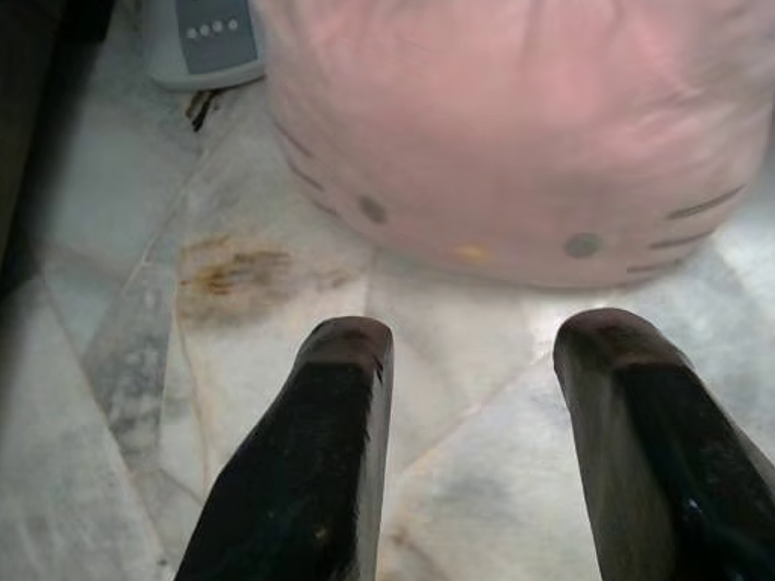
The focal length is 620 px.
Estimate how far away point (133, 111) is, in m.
0.84
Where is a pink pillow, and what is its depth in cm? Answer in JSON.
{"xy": [553, 100], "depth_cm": 40.9}
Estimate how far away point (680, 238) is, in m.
0.54
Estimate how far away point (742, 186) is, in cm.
50.3
